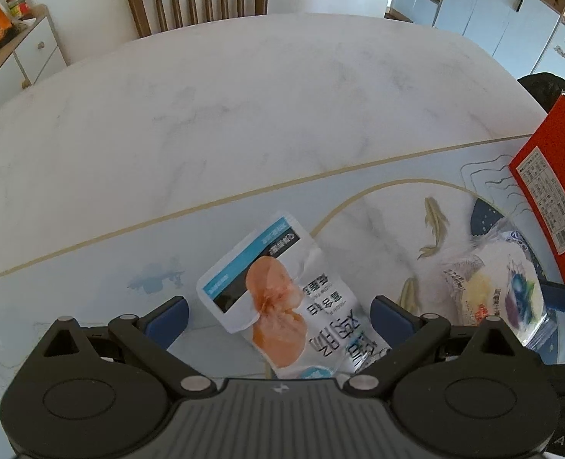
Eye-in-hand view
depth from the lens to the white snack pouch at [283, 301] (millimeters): 152
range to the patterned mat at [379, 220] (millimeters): 186
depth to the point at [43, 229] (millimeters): 168
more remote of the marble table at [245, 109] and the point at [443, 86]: point at [443, 86]
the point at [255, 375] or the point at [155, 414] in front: point at [155, 414]
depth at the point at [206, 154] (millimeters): 204
